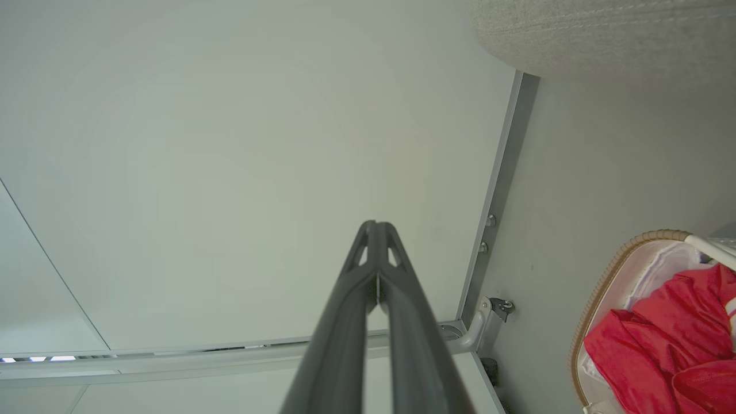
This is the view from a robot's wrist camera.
Question: Roughly how far is the clothing at (x=667, y=356) from the spot at (x=624, y=147) in the actual scene? Answer in centimeters. Just the number.
Answer: 35.6

Question: Roughly how far is the spot at (x=173, y=214) from the spot at (x=91, y=238) in the actual scene? Answer in centimeters. Just the number.
Answer: 23.2

Question: Roughly how far is the spot at (x=474, y=187) from the spot at (x=331, y=126) in the actual scene? Answer in centimeters. Just the number.
Answer: 40.5

Question: Roughly how far is the spot at (x=72, y=37) from the spot at (x=549, y=381) in the actual scene? Answer in centimeters. Just the number.
Answer: 127.2

Question: Looking at this photo, is the clothing at (x=667, y=356) or the spot at (x=474, y=187) farther from where the picture was taken?
Answer: spot at (x=474, y=187)

Question: Is it the case that the spot at (x=549, y=381) is closer to the camera than the spot at (x=72, y=37)? Yes or no?
Answer: no

Question: distance camera the spot at (x=624, y=147)
Answer in centimeters. Just the number.
Answer: 48.2

Question: In this picture, how far from the camera is the spot at (x=173, y=214)? Answer in centimeters. Just the number.
Answer: 70.2

